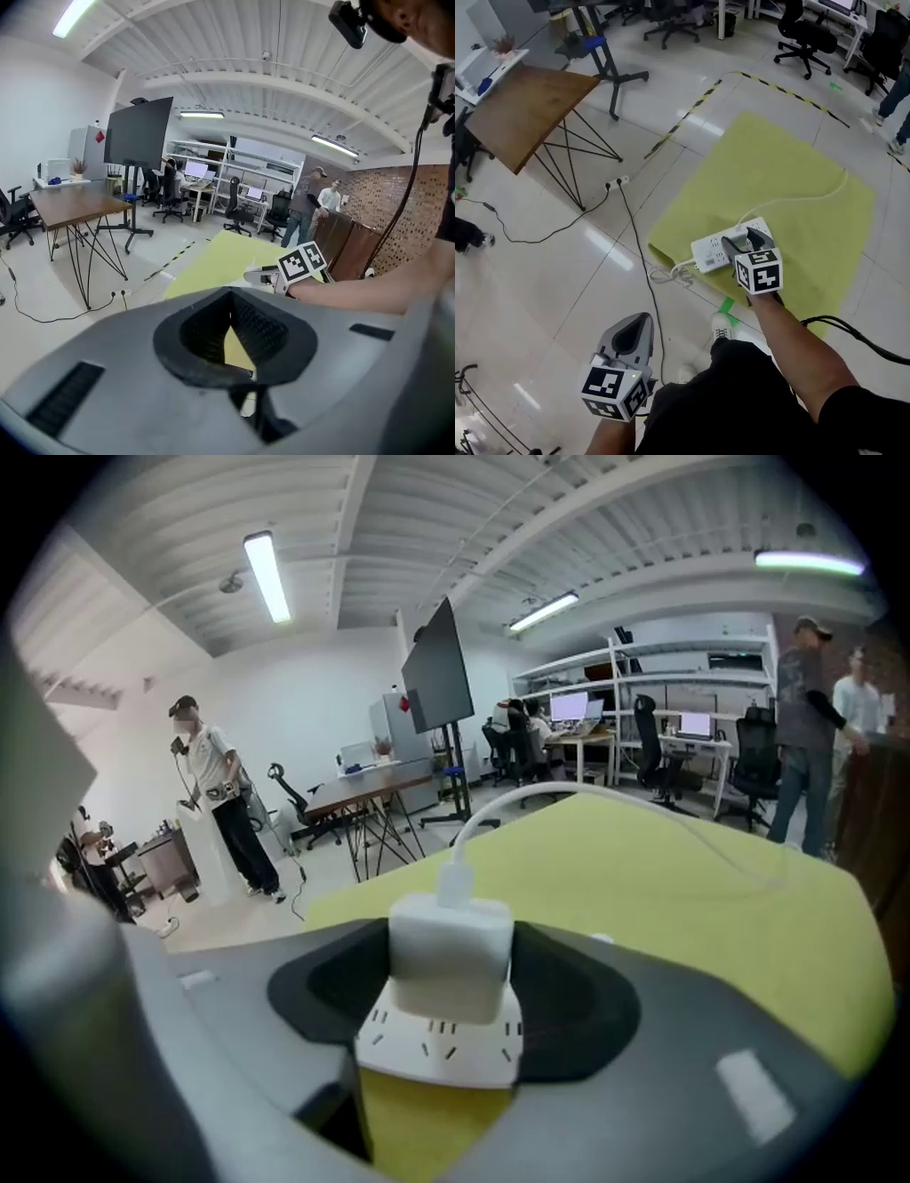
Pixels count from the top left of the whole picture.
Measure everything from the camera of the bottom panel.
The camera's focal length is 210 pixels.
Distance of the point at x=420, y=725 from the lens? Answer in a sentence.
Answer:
That's 200 centimetres.
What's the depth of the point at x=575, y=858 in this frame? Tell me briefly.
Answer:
Estimated at 26 centimetres.
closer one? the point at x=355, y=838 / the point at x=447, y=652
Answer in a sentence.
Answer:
Pretty sure it's the point at x=447, y=652.
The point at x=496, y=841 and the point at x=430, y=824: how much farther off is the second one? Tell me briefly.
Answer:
Around 200 centimetres deeper.
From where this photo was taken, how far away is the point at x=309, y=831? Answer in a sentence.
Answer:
I'd estimate 257 centimetres.
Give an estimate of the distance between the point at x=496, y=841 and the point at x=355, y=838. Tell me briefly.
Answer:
Best guess: 240 centimetres.
